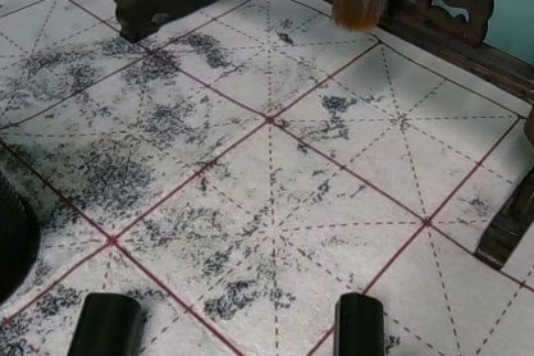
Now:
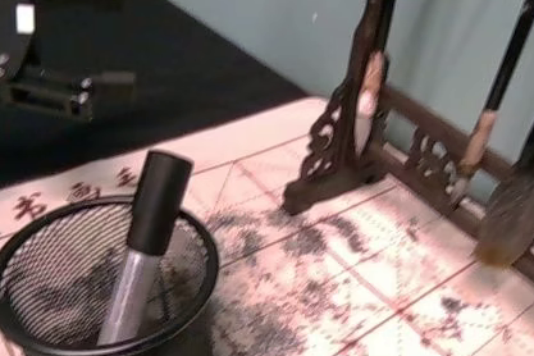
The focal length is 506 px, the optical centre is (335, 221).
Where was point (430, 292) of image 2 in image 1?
[308, 94]
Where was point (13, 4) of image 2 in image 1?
out of view
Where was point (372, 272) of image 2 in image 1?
[236, 85]
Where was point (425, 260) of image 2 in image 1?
[302, 61]
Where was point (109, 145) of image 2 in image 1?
out of view
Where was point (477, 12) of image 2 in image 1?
out of view
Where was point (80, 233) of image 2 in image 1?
out of view
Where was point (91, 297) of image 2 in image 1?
out of view
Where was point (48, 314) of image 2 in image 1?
out of view
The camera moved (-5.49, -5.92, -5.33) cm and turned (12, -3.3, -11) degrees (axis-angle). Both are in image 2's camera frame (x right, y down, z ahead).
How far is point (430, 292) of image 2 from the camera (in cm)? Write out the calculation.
Same point in image 1: (308, 94)
Lens distortion: small
Without the rotation = (308, 94) rotated by (-12, 3.3, 11) degrees = (351, 202)
Disparity in y = 202 - 292 = -90 px
Pixels from centre = 202 - 221 = -19 px
Depth = (focal length · move down - pixels from centre · move ahead) / disparity = (506 · (-5.92) - (-19) · (-5.33)) / (-90) = (-2995.52 - 101.27) / (-90) = -3096.79 / (-90) = 34.4 cm
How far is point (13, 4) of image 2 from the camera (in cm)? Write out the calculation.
Same point in image 1: out of view, so can't triangulate
Estimated depth ≈ 28.5 cm
